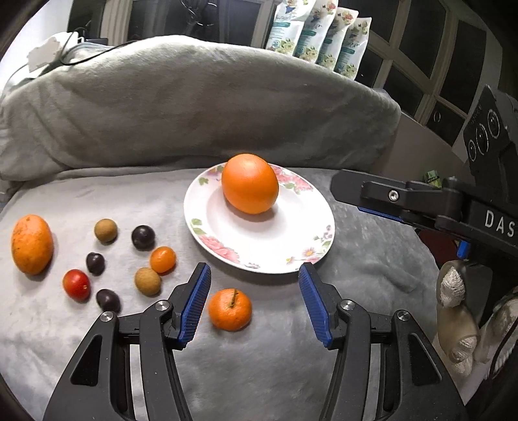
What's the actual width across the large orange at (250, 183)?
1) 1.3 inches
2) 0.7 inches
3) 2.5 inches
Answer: 3
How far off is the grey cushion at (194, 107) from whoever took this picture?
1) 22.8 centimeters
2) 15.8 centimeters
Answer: 1
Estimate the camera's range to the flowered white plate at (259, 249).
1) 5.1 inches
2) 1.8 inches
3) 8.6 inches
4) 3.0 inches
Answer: 3
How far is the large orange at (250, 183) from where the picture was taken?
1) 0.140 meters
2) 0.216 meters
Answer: 2
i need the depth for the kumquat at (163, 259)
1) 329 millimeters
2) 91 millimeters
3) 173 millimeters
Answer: 3
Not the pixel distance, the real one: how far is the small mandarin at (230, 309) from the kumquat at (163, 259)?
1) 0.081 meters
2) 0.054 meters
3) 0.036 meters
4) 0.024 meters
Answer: 1
